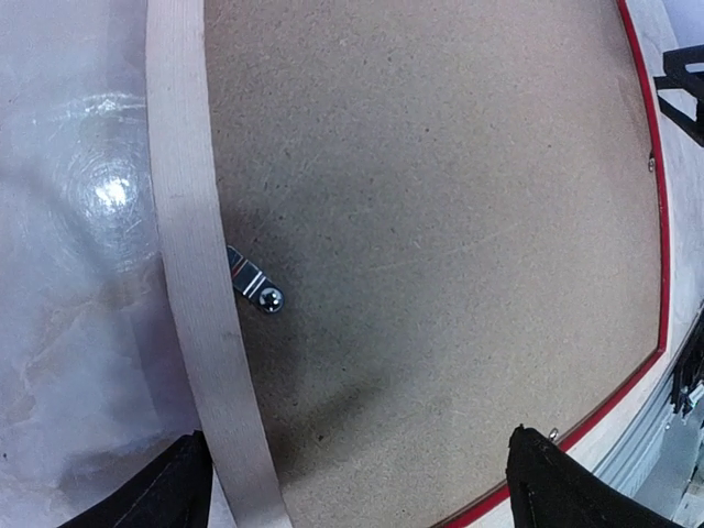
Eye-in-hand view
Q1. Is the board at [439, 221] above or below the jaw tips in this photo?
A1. above

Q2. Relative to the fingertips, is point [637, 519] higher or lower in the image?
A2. lower

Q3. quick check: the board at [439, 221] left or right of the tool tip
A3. right

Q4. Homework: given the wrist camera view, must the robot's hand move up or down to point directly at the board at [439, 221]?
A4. up

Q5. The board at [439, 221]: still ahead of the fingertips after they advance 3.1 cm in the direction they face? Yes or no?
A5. yes

